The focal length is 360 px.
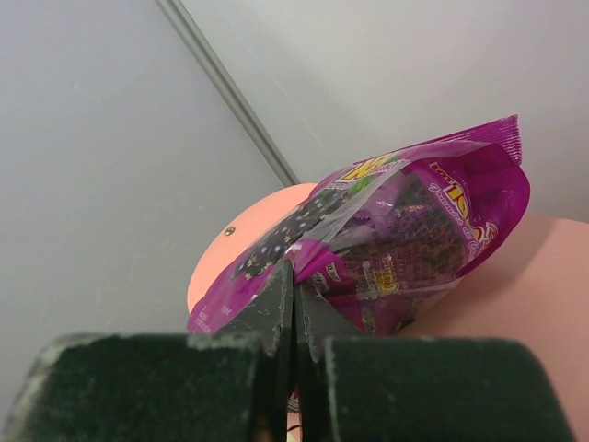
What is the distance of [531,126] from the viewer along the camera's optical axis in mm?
265

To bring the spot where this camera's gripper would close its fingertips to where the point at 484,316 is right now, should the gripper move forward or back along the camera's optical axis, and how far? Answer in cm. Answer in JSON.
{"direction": "forward", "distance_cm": 3.4}

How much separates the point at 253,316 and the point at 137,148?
66.7 cm

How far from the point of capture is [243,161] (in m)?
0.77

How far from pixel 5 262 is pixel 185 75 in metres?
0.46

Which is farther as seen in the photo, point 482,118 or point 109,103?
point 109,103

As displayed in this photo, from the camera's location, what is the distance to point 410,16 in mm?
281

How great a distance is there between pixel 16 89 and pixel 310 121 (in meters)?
0.47

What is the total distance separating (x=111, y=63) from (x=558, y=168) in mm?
661

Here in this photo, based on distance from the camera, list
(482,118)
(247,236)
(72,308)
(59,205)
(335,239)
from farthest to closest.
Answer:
(72,308) → (59,205) → (247,236) → (482,118) → (335,239)

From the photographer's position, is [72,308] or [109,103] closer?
[109,103]

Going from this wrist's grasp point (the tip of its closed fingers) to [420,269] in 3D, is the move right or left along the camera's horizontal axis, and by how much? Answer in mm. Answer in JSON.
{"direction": "right", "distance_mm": 52}

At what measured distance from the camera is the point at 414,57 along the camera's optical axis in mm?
305

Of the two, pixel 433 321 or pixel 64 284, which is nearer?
pixel 433 321

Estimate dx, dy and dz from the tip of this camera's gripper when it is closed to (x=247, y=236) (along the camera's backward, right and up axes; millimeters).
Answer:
(-230, -52, 8)

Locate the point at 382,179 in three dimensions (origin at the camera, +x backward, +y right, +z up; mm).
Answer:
(-149, 35, 19)

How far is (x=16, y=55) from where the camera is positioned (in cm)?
55.2

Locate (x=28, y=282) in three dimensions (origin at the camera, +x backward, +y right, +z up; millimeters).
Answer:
(-649, -492, -104)

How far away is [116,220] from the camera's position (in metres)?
0.69

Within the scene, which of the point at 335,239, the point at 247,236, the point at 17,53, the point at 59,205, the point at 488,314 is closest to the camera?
the point at 335,239

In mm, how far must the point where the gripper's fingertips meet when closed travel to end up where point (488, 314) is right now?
108

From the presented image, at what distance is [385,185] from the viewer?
0.15 meters

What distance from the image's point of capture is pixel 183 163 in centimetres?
71.5

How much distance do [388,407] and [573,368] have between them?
0.539 feet

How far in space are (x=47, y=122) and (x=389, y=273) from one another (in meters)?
0.67

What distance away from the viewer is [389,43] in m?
0.32

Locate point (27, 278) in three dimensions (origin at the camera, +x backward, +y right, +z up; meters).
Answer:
(-0.647, -0.492, -0.097)
